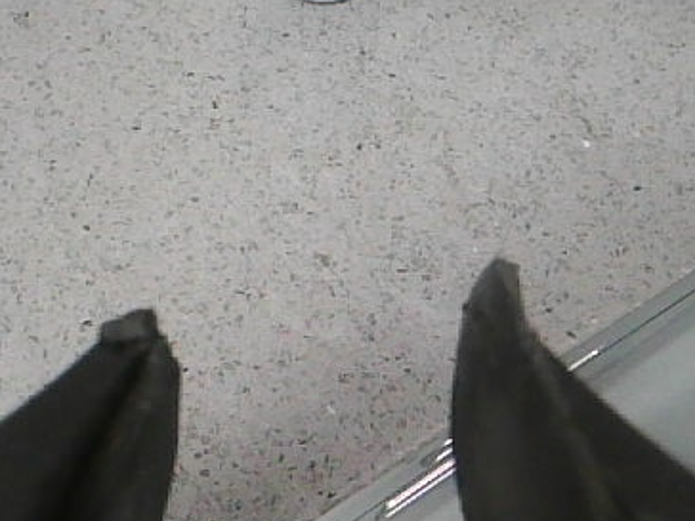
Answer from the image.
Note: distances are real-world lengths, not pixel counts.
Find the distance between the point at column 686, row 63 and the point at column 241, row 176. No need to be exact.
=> Estimated: 205 mm.
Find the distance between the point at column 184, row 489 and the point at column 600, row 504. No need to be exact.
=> Estimated: 255 mm.
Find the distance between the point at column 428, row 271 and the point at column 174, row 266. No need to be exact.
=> Estimated: 96 mm.
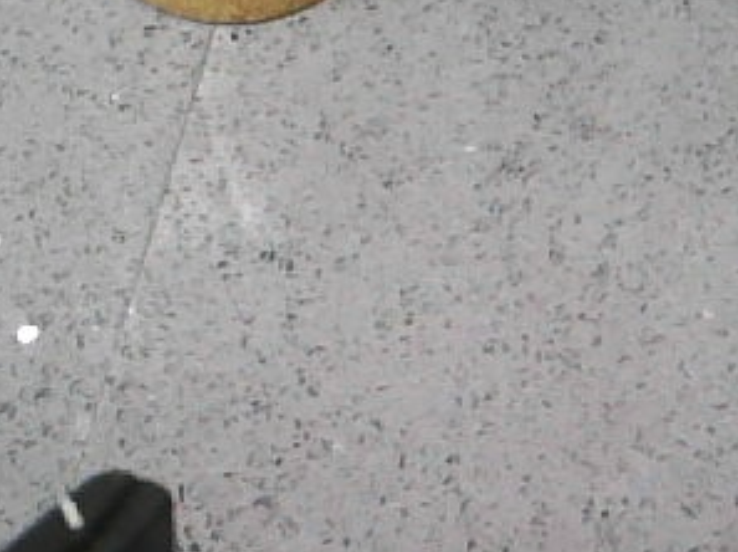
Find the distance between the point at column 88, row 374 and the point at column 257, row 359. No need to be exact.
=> Estimated: 38 mm.
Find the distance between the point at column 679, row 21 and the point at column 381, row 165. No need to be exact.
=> Estimated: 90 mm.
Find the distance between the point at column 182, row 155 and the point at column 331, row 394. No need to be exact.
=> Estimated: 75 mm.
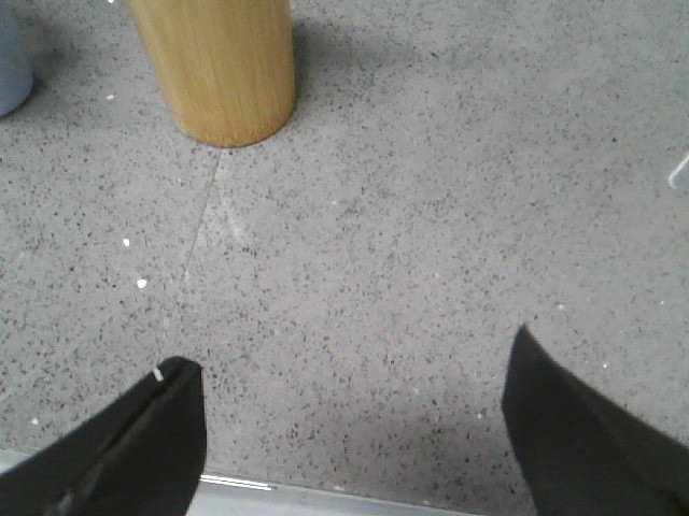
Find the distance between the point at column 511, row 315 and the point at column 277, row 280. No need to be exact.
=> Estimated: 124 mm.
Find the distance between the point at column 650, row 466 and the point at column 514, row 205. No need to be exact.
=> Estimated: 249 mm.
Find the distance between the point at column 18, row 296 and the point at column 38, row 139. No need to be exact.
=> Estimated: 103 mm.
